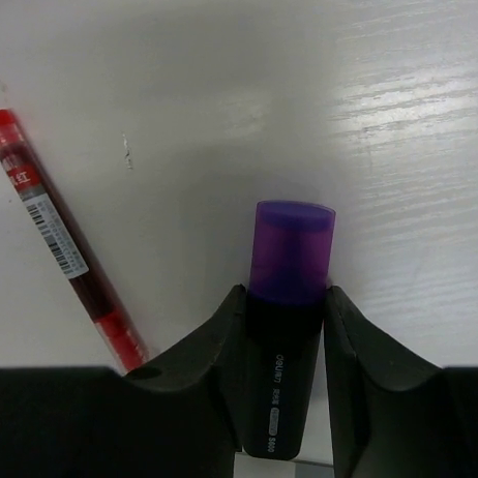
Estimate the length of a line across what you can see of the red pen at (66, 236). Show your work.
True size ≈ 1.1 cm
Endpoints: (49, 246), (78, 230)
Size in the image = √((78 - 49)² + (246 - 230)²) = 33 px
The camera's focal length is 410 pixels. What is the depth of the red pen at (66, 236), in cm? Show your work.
Depth = focal length × true size / size in the image = 410 × 1.1 / 33 = 13.7 cm
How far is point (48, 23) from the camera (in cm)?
12.2
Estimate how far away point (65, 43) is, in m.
0.124
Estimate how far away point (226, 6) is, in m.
0.121
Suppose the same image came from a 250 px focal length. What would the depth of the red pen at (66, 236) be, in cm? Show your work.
Depth = focal length × true size / size in the image = 250 × 1.1 / 33 = 8.3 cm
